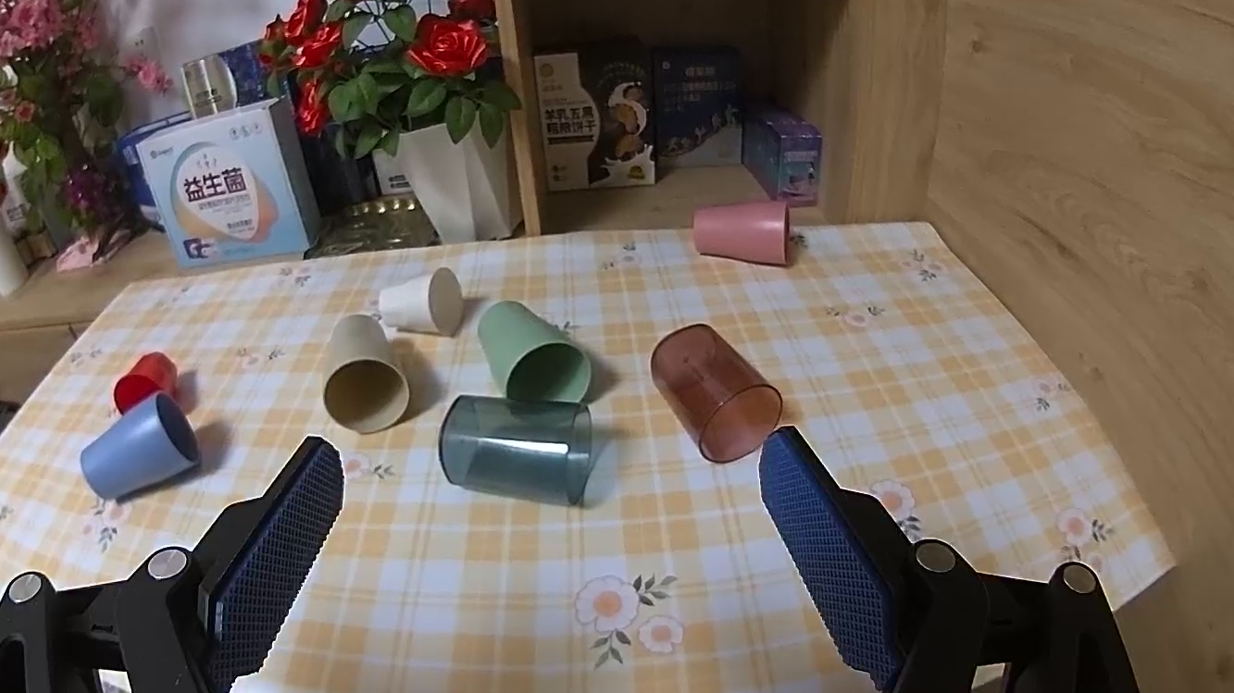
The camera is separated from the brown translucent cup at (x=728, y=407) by 14 inches.
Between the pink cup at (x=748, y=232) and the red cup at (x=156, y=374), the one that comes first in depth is the red cup.
